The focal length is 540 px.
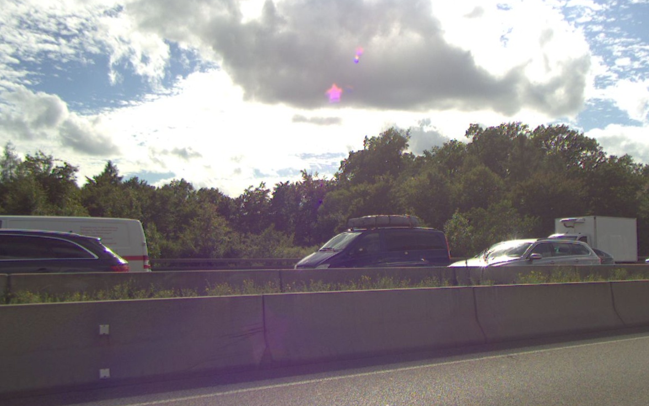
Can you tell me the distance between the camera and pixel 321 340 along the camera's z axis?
21.8 feet

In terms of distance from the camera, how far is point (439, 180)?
70676mm

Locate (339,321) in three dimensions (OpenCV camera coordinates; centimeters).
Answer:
(20, 146, 688)

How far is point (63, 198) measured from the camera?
3400cm

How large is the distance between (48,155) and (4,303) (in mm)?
34069

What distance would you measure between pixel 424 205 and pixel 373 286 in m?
61.0

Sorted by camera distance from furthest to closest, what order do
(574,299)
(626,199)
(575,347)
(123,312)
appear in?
(626,199) → (574,299) → (575,347) → (123,312)

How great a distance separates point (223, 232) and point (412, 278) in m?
30.7

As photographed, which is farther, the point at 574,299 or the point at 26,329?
the point at 574,299

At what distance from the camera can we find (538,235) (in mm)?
55113

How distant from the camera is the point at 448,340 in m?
7.62

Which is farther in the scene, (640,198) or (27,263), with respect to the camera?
(640,198)

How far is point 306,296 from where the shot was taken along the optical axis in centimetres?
673

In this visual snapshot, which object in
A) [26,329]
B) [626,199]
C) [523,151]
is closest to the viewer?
[26,329]

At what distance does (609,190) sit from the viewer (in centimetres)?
6364

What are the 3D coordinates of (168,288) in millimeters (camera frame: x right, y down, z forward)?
(-1871, 990, 6402)

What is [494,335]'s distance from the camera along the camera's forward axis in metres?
8.09

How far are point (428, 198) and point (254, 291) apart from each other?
61.8m

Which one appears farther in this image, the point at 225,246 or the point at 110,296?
the point at 225,246

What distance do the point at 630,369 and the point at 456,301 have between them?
242 cm

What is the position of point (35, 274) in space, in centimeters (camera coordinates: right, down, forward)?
(-340, 81, 623)

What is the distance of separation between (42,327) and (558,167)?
75109 mm

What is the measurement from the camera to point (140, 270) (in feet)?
22.7
